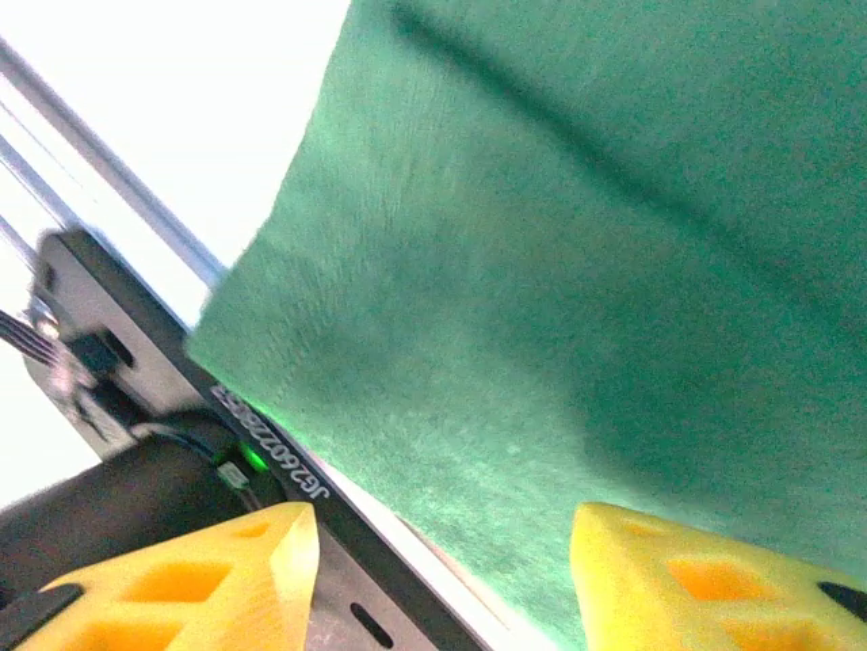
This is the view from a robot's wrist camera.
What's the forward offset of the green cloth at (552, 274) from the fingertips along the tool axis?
approximately 0.026 m
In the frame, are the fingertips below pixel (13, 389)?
yes
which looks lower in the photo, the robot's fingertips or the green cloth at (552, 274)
the robot's fingertips
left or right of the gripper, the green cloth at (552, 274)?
right
